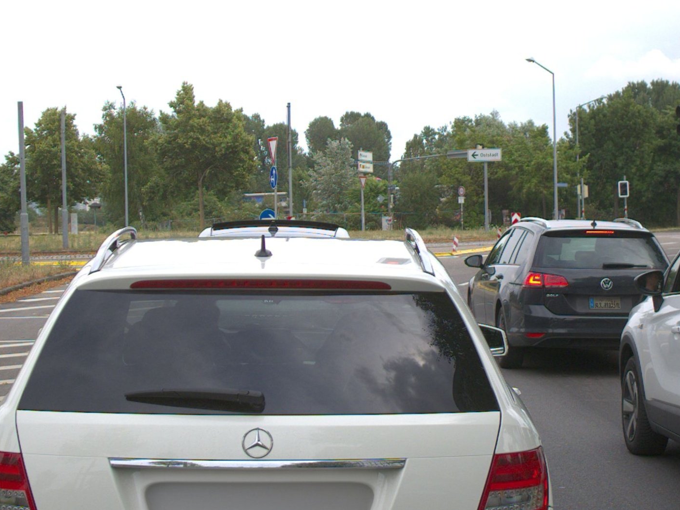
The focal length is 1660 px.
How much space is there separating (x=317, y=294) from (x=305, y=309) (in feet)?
0.29

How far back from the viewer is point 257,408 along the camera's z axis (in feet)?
14.1

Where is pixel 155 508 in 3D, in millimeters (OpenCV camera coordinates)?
(-479, 654, 4306)

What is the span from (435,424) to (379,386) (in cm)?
24

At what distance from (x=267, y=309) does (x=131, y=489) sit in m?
0.61

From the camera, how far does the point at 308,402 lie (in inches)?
170

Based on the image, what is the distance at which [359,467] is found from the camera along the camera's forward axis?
427 centimetres

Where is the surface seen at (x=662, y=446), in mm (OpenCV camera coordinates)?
(1990, 1173, 10245)

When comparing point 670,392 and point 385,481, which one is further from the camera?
point 670,392

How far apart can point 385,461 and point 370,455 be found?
43 mm

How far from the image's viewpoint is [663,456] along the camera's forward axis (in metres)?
10.3

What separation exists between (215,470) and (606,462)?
632cm

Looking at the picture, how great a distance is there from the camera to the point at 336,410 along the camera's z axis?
4361 millimetres

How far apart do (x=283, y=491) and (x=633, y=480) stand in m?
5.66

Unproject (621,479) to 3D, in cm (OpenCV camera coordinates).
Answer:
(163, 129, 964)

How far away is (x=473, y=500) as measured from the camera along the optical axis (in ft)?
14.3

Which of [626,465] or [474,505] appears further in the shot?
[626,465]

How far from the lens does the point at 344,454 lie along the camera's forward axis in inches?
169

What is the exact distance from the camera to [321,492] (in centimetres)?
429

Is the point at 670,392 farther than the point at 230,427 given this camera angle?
Yes

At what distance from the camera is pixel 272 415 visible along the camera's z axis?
14.2 ft
